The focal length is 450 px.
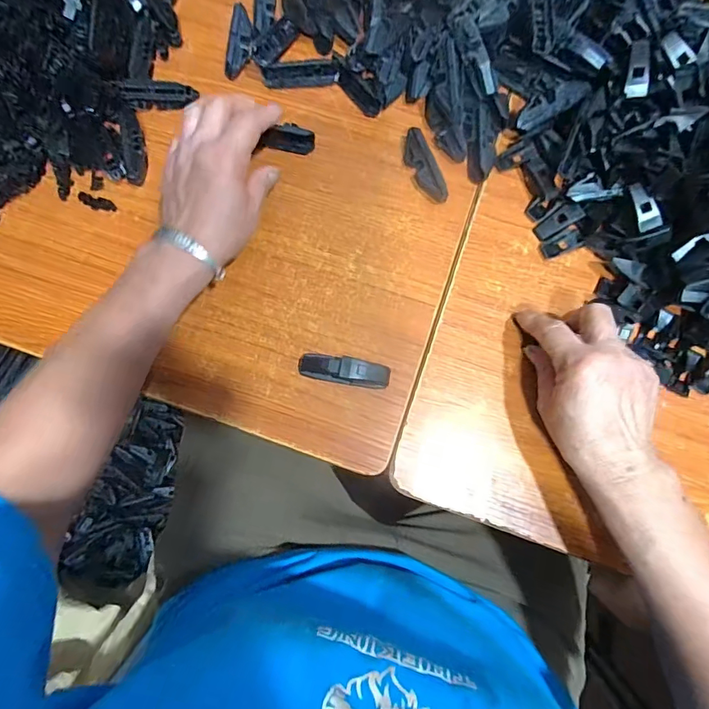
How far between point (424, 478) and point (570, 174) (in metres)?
0.297

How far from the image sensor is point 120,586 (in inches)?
32.83

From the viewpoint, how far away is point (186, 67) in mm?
455

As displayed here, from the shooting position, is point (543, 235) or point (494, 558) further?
point (494, 558)

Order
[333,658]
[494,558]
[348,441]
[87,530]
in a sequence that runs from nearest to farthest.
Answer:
[333,658] → [348,441] → [494,558] → [87,530]

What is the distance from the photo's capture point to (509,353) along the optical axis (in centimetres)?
39.8

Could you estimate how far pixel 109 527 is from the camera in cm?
85.3

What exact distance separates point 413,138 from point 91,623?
2.901 ft

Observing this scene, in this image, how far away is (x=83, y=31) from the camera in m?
0.395

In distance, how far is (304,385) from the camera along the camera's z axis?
38.6 cm

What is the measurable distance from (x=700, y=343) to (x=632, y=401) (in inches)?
5.11

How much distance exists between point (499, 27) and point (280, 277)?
0.320 m

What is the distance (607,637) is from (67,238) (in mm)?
945

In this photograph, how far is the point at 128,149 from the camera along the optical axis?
0.416 metres

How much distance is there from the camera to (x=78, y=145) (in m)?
0.408

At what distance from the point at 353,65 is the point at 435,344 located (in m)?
0.275

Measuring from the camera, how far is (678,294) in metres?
0.395

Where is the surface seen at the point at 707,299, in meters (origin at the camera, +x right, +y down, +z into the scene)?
(0.293, -0.045, 0.387)

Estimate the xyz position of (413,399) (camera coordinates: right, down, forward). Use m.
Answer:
(0.050, 0.038, 0.386)

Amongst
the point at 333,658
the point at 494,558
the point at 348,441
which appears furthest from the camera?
the point at 494,558

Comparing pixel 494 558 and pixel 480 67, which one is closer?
pixel 480 67

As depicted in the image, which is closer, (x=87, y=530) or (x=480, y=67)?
(x=480, y=67)

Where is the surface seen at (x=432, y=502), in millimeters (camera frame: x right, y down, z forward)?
(64, 122, 372)
